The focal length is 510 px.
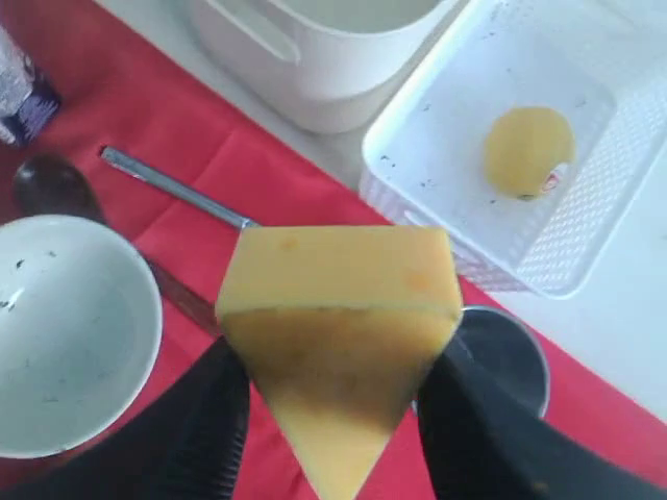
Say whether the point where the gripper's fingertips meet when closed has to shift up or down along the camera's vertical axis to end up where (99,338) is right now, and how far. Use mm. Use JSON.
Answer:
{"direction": "down", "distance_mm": 37}

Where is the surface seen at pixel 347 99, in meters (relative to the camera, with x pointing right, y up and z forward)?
(0.010, 0.079, 0.313)

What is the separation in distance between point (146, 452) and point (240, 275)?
3.9 cm

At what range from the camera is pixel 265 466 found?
2.68 inches

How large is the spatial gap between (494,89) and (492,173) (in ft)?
0.274

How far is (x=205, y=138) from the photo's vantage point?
1.196ft

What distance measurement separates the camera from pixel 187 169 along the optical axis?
36.2 centimetres

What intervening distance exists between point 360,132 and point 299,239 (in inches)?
11.18

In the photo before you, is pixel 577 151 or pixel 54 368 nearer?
pixel 54 368

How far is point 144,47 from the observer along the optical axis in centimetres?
37.3

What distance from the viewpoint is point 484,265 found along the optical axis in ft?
1.005

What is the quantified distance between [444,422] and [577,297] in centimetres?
32.0

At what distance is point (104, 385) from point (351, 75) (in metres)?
0.235

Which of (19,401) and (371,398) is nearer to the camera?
(371,398)

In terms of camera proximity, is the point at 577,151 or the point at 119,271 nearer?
the point at 119,271

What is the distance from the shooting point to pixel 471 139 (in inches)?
15.45

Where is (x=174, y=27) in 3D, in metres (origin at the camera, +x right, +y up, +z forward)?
(-0.117, 0.150, 0.385)

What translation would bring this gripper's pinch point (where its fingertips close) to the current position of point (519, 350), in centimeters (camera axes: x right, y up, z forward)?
(10.7, -3.7, 17.2)

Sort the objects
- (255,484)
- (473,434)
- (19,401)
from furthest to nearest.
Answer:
(19,401)
(473,434)
(255,484)

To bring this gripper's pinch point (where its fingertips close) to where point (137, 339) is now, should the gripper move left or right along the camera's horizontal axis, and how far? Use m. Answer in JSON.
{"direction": "left", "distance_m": 0.118}

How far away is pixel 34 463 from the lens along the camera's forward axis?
31.5 cm

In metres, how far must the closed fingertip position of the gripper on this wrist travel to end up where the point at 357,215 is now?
0.244

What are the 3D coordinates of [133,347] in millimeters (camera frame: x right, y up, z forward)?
(-120, -72, 314)

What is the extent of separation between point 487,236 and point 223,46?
0.227m

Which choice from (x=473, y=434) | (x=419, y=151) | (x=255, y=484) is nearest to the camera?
(x=255, y=484)

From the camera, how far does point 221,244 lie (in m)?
0.356

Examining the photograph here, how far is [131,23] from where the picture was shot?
38.3 centimetres
